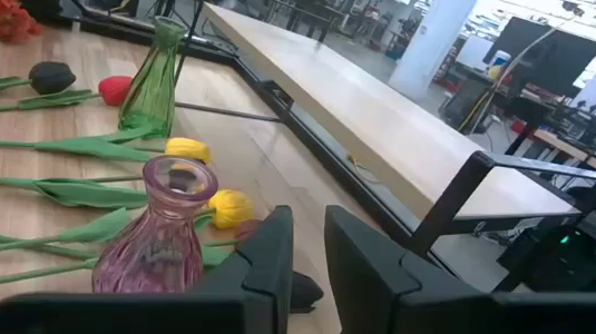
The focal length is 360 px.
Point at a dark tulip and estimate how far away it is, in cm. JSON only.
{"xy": [51, 76], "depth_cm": 39.6}
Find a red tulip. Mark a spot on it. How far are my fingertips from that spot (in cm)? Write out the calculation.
Where the fingertips would meet: pixel (308, 217), depth ≈ 10.9 cm
Red tulip: pixel (113, 87), depth ≈ 43.2 cm
Forward = object depth - fingertip depth = 43.2 - 10.9 = 32.3 cm
Right of the fingertips ≈ -20.4 cm
Down from the fingertips ≈ -10.1 cm
Distance = sqrt(forward^2 + right^2 + down^2) = sqrt(32.3^2 + (-20.4)^2 + (-10.1)^2) = 39.5 cm
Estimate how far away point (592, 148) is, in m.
2.31
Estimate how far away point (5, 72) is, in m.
0.41
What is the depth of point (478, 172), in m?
0.16
